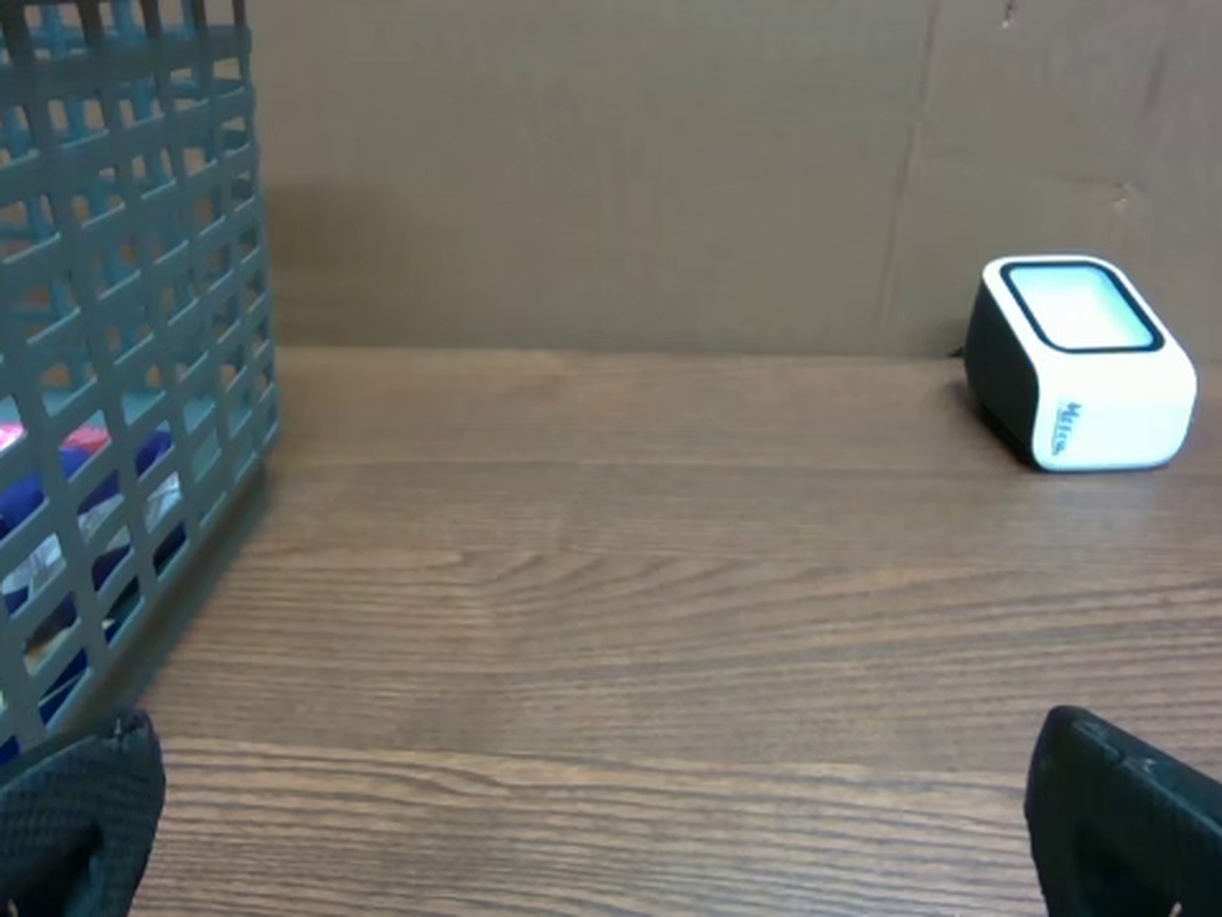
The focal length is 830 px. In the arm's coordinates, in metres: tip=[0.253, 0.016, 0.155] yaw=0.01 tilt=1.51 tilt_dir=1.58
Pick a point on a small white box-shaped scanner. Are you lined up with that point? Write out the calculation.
Small white box-shaped scanner: pixel (1078, 365)
Where the gripper would land if it went straight down: below the image
Error right in the image: about 0.268 m
Error up in the image: about 0.343 m
Image right, in the arm's axes = (cos(yaw), sin(yaw)) = (cos(0.01), sin(0.01)) = (1.000, 0.010)
Image up, in the arm's axes = (-sin(yaw), cos(yaw)) = (-0.010, 1.000)
Move = error right * image right + error up * image up = 0.268 * (1.000, 0.010) + 0.343 * (-0.010, 1.000) = (0.265, 0.346) m
Goal = tip + move = (0.253, 0.016) + (0.265, 0.346) = (0.518, 0.362) m
Distance to move = sqrt(0.265^2 + 0.346^2) = 0.436 m
Lined up (within 0.02 m)? 0.436 >= 0.02, so no
